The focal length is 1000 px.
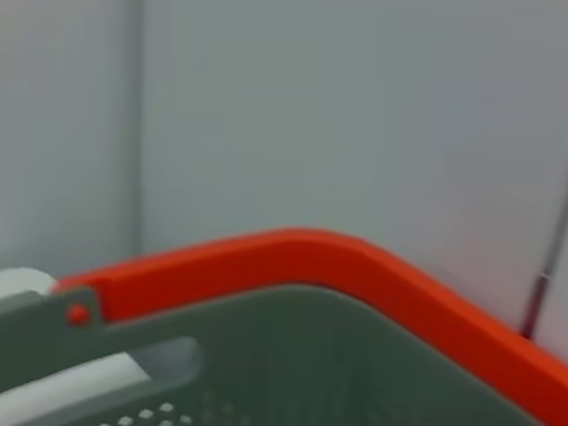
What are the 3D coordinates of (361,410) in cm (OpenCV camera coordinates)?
(3.6, 9.0, 45.4)

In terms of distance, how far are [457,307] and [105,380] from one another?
0.936 ft

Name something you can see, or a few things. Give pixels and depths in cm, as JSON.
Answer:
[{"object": "bin", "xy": [398, 418], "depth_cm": 44.0}]

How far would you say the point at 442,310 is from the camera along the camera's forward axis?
1.326 feet

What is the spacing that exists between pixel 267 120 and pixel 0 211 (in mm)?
216

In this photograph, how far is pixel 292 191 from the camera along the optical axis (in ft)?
1.873

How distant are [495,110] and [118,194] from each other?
369 mm

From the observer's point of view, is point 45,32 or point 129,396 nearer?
point 129,396

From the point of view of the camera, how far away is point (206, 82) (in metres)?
0.622

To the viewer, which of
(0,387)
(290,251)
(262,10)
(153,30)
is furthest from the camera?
(153,30)

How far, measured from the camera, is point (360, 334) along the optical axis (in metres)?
0.438

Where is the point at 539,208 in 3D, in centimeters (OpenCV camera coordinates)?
(10.5, -0.2, 42.1)

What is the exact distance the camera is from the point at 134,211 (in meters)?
0.747

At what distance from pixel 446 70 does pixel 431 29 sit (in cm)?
2.0

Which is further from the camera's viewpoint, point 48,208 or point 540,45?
point 48,208

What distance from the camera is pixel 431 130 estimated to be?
0.464 m

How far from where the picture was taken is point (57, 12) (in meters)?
0.628

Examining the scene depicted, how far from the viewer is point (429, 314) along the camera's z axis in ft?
1.347
